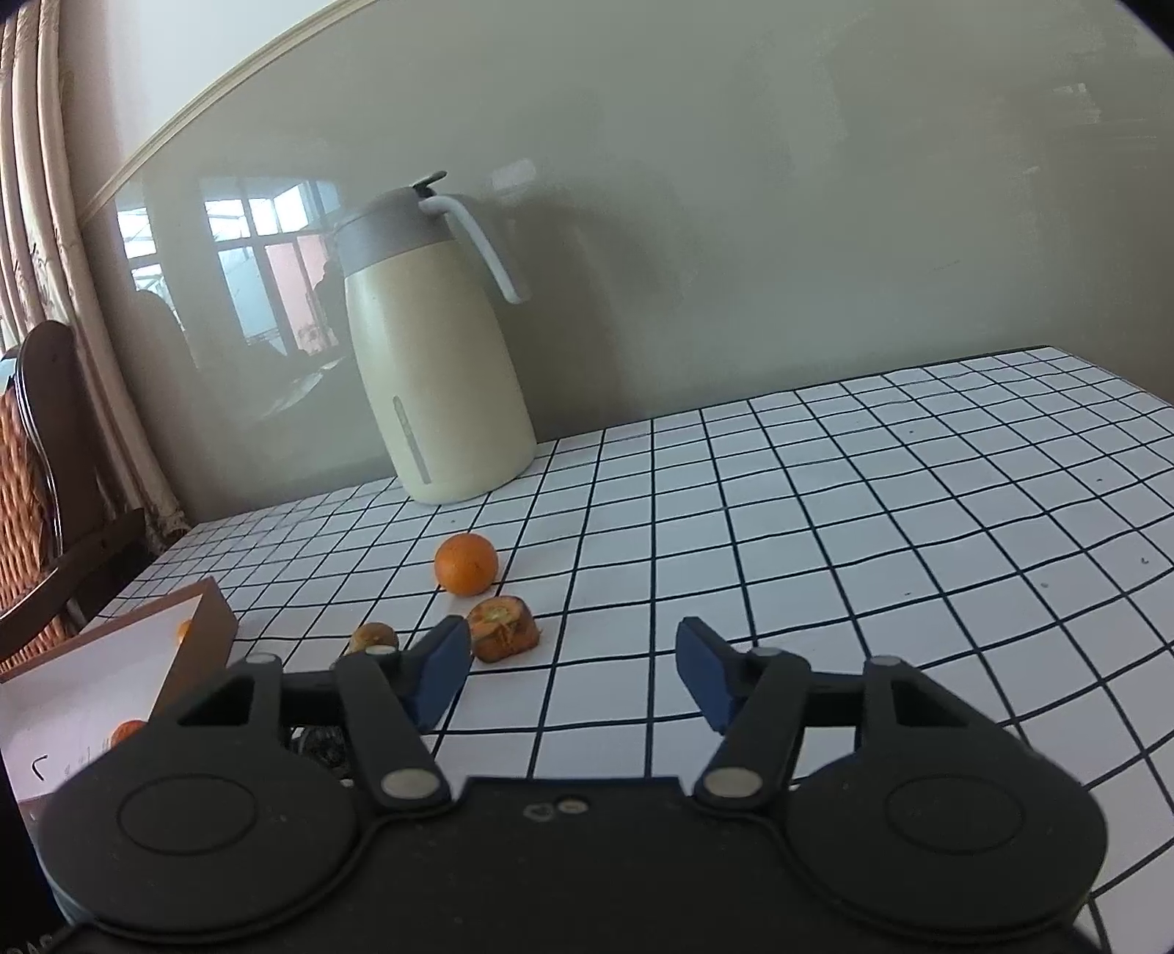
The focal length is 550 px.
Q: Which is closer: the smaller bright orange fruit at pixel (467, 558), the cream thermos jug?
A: The nearer one is the smaller bright orange fruit.
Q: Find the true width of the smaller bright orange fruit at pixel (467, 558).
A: Close to 0.039 meters.
